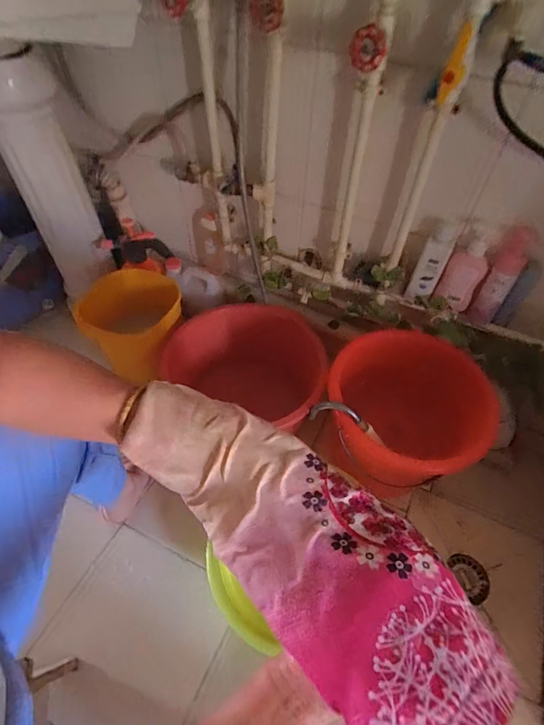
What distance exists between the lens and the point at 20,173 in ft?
3.036

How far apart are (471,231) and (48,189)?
1.013m

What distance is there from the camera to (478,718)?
0.222 meters

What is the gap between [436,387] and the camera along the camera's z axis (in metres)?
0.762

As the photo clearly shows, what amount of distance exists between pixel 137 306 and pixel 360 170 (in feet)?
1.826

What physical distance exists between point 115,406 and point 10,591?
267mm

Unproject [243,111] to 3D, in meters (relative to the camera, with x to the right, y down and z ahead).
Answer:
(-0.051, -0.465, 0.701)

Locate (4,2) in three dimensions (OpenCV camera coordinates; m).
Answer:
(-0.354, -0.476, 0.519)

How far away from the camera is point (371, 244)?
762 millimetres

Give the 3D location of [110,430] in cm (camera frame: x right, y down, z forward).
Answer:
(-15.3, 6.5, 34.6)

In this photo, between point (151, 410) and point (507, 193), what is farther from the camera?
point (507, 193)

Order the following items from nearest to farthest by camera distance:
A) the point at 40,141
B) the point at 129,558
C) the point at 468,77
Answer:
the point at 468,77
the point at 129,558
the point at 40,141

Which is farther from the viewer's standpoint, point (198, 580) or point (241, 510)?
point (198, 580)

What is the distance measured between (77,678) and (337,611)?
637 millimetres

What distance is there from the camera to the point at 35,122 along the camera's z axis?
2.445 feet

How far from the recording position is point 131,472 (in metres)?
0.753

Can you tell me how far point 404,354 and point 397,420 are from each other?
5.71 inches

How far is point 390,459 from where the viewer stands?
615 millimetres

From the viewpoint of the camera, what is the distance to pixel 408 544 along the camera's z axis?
11.28 inches

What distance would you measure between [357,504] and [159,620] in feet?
1.949

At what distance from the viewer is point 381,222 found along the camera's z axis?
72.9cm

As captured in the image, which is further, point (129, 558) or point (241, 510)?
point (129, 558)

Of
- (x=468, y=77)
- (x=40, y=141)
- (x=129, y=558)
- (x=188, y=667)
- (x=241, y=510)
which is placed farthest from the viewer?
(x=40, y=141)
